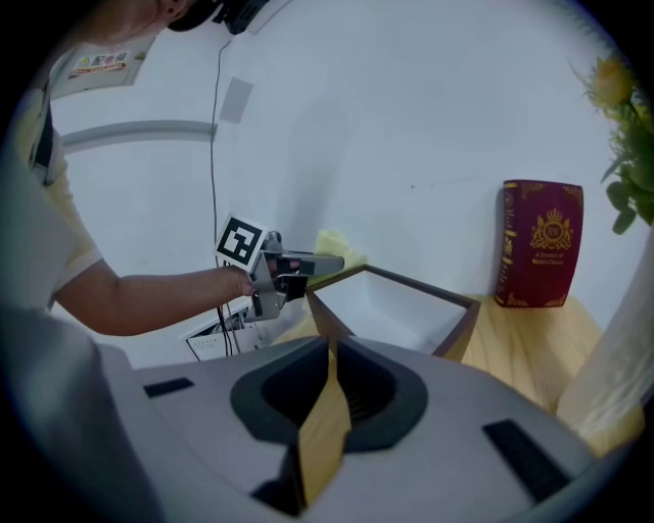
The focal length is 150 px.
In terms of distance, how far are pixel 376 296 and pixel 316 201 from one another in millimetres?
297

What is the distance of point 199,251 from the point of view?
48.5cm

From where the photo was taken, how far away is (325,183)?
0.380 m

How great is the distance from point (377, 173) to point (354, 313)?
0.296 m

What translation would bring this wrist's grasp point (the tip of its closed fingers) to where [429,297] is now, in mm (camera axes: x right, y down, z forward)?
(131, -4, 65)

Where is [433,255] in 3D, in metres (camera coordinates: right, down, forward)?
(0.213, -0.007, 0.286)

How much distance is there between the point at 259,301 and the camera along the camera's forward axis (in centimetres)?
22.0

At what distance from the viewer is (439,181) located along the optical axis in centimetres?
24.0

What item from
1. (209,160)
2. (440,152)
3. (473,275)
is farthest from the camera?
(209,160)

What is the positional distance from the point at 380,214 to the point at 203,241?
24.74 inches

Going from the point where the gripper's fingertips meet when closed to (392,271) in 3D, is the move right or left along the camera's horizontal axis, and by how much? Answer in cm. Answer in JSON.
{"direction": "right", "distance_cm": 15.2}

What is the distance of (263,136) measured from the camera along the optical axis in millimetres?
453

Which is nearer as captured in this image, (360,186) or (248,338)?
(360,186)

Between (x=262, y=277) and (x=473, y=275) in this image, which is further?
(x=473, y=275)

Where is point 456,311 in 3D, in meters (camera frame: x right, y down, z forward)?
(0.139, 0.058, 0.139)

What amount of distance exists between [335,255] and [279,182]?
38.1 centimetres

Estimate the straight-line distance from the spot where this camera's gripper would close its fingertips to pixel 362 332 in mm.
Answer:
162

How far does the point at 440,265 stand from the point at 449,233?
0.222 ft

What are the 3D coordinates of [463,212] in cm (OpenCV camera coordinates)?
(25.0, -8.7, 23.1)

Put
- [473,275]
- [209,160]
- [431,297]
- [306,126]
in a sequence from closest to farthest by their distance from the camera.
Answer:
[431,297], [473,275], [306,126], [209,160]

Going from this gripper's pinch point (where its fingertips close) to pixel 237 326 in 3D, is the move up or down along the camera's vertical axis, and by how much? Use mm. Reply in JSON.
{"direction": "down", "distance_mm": 232}

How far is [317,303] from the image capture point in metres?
0.203

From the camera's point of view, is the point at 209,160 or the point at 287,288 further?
the point at 209,160

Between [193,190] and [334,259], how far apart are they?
2.076ft

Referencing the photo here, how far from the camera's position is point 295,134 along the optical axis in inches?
15.02

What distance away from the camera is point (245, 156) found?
21.04 inches

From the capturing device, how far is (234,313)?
59.3 centimetres
